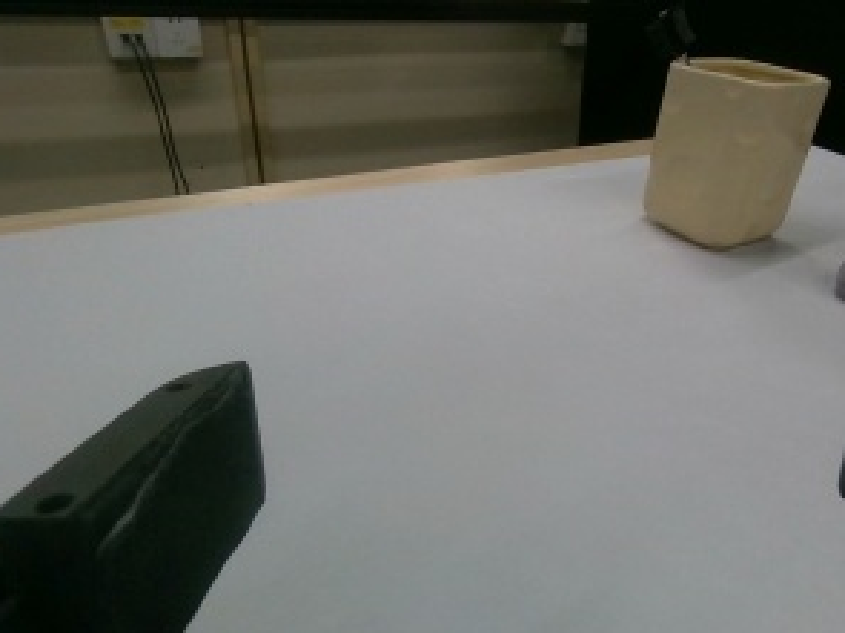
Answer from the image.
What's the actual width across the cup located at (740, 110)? It's about 95 mm across.
